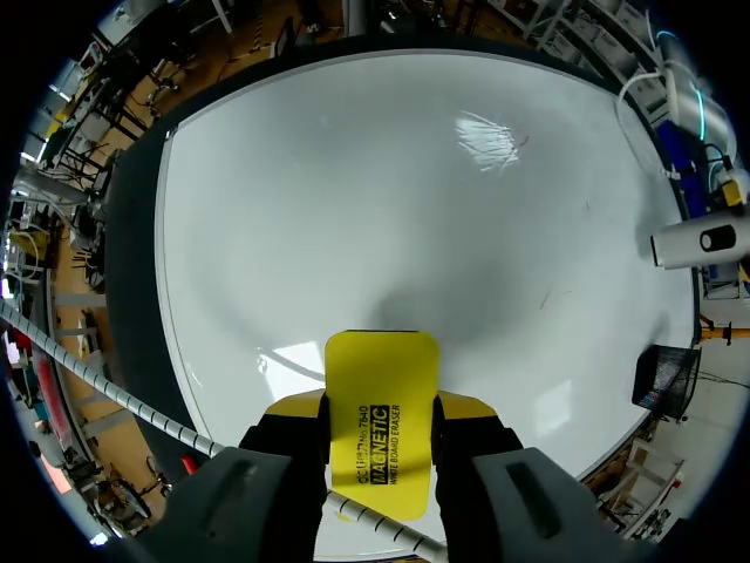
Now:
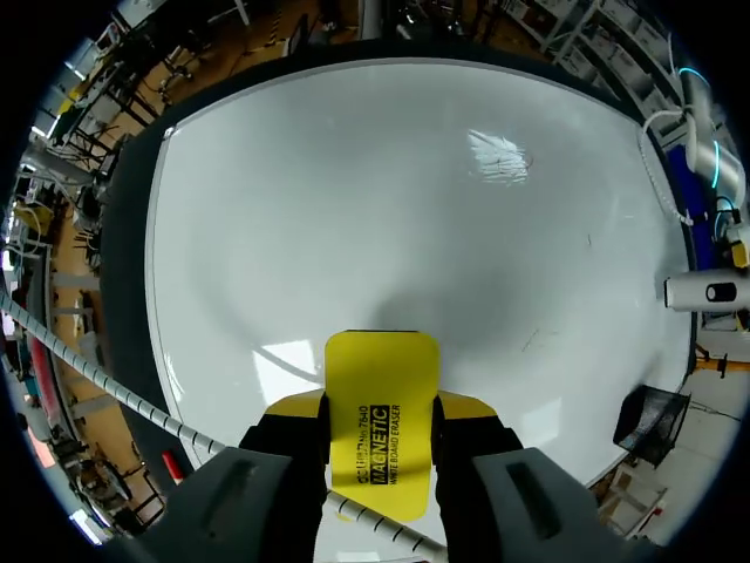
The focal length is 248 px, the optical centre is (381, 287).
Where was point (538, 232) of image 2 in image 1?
[534, 213]
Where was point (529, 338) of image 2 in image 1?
[534, 317]
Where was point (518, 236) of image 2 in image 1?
[515, 218]
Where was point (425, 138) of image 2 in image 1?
[416, 129]
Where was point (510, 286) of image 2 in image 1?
[511, 268]
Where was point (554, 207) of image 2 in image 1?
[548, 187]
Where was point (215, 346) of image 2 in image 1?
[221, 353]
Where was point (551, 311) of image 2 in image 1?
[553, 289]
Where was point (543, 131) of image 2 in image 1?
[530, 115]
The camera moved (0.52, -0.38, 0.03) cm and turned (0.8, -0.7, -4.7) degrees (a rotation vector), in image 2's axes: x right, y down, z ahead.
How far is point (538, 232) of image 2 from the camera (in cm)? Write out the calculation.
Same point in image 1: (534, 213)
Lens distortion: too large to triangulate
Depth ≈ 17.9 cm
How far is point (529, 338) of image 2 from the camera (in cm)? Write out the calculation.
Same point in image 1: (534, 317)
Lens distortion: too large to triangulate
Depth ≈ 17.4 cm
